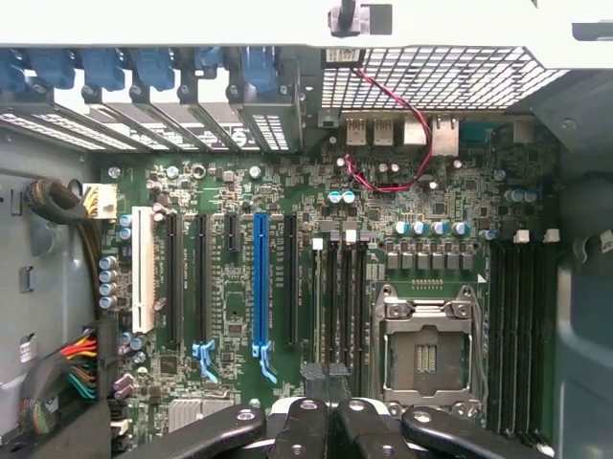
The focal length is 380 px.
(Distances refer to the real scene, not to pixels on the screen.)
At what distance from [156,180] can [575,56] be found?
242 millimetres

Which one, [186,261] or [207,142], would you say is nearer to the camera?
[207,142]

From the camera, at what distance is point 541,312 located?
260 millimetres

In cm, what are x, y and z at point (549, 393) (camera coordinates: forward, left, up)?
(26.2, -17.1, -11.3)

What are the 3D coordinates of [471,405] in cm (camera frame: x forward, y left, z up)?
(26.1, -11.6, -12.1)

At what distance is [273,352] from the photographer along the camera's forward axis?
10.50 inches

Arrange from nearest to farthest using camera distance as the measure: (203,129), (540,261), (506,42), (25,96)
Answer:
(506,42), (25,96), (203,129), (540,261)

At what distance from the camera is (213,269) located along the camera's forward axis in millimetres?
266

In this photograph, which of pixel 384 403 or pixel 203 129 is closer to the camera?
pixel 203 129

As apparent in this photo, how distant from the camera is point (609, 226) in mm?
218

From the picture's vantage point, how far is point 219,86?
0.156 m

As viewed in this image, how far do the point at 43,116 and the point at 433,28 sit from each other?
0.567ft

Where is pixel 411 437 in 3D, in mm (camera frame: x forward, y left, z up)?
(94, -27, -51)

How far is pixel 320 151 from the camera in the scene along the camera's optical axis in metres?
0.263

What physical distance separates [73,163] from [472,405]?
0.318m

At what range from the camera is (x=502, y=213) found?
26.2cm

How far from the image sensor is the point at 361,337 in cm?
26.3

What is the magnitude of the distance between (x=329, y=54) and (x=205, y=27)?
0.040 meters

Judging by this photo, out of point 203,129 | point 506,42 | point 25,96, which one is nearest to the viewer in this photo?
point 506,42

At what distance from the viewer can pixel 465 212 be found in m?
0.263

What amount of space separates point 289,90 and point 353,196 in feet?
0.370

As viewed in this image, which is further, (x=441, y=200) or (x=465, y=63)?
(x=441, y=200)

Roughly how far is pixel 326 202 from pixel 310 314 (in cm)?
7.9
